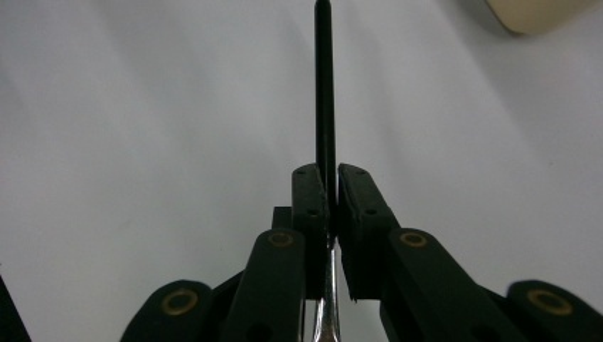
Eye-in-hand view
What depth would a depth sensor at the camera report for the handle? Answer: 98 mm
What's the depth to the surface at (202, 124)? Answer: 170 mm
